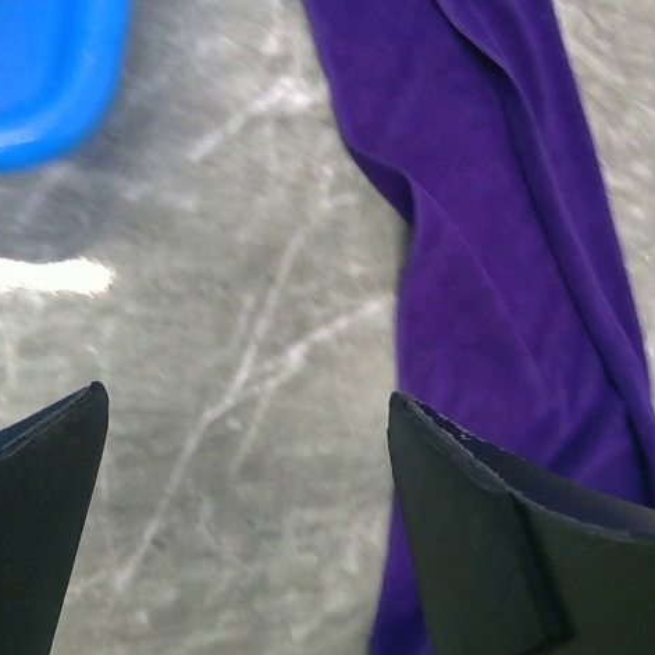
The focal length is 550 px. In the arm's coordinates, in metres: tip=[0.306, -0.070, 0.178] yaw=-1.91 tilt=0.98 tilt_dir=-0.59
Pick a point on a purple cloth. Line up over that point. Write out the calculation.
Purple cloth: pixel (456, 103)
Where the gripper would land: (159, 382)
Gap right in the image ≈ 0.194 m
Gap up in the image ≈ 0.188 m
Image right, in the arm's axes = (cos(yaw), sin(yaw)) = (cos(-1.91), sin(-1.91)) = (-0.333, -0.943)
Image up, in the arm's axes = (-sin(yaw), cos(yaw)) = (0.943, -0.333)
Move = gap right × image right + gap up × image up = 0.194 × (-0.333, -0.943) + 0.188 × (0.943, -0.333) = (0.113, -0.246) m
Goal = tip + move = (0.306, -0.070) + (0.113, -0.246) = (0.419, -0.316) m
Length of the move = √(0.113² + (-0.246)²) = 0.271 m
Lined up before moving (within 0.02 m)? 0.271 ≥ 0.02, so no
